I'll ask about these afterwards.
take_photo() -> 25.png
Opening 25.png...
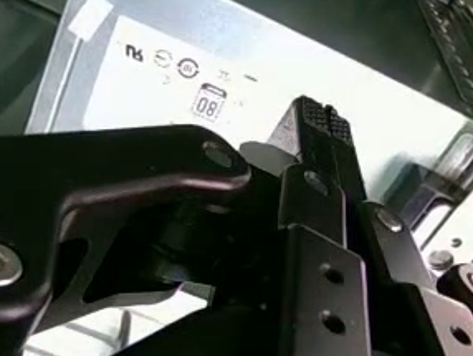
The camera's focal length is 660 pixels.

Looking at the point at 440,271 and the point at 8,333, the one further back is the point at 440,271.
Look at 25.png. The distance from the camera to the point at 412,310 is 10 centimetres.
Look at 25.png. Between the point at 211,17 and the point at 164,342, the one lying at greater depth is the point at 211,17.
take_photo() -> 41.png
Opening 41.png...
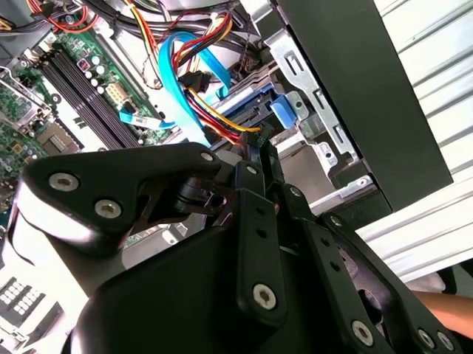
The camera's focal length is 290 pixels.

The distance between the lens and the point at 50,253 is 7 centimetres.
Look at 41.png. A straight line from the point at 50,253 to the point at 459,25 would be 37 centimetres long.
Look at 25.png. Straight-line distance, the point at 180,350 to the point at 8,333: 2 centimetres.
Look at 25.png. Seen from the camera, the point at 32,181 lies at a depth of 9 centimetres.
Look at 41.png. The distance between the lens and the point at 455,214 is 36 centimetres.
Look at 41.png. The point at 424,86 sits 30 centimetres from the camera.
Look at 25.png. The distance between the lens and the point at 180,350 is 8 centimetres.
